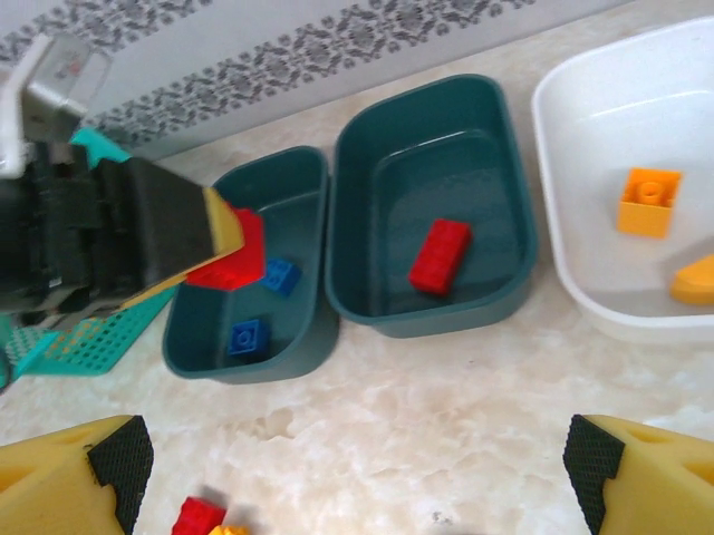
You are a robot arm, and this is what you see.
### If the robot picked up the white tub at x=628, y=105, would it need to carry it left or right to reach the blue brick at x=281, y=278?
left

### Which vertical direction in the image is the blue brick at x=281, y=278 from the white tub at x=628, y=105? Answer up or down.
down

